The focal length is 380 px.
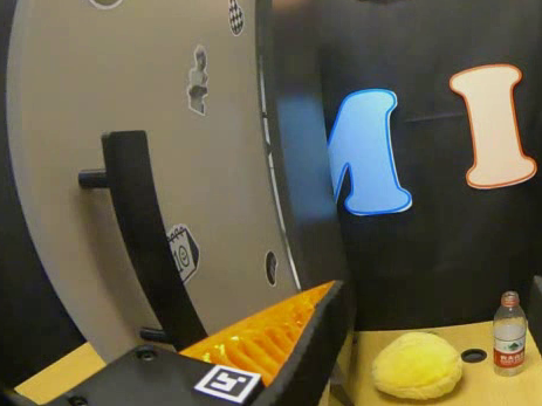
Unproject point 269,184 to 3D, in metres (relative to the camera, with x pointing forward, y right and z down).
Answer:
(0.499, -0.002, -0.027)

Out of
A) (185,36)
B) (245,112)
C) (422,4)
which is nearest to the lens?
(185,36)

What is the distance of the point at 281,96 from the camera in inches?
19.31

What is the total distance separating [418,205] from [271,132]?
0.486 meters

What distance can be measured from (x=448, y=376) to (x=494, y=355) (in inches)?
4.13

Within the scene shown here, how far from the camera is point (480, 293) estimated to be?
82.0 centimetres

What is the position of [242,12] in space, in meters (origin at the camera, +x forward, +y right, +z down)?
(0.414, -0.054, -0.251)

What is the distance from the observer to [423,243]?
839mm

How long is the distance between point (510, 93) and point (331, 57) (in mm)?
427

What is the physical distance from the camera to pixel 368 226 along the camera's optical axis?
871mm

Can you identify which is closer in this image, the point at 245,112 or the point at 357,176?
the point at 245,112

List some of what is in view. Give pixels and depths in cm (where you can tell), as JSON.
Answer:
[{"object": "shoe cabinet door", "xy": [153, 85]}, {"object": "small water bottle", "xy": [509, 334]}, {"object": "black bar handle", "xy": [142, 238]}, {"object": "fluffy yellow shoe", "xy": [417, 366], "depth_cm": 59.6}]

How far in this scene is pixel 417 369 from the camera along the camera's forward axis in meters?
0.592

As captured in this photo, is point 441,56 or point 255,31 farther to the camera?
point 441,56

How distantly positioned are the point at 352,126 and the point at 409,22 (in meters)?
0.308

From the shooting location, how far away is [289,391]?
0.307 feet

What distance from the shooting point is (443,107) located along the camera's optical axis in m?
0.754

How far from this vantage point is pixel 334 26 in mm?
800
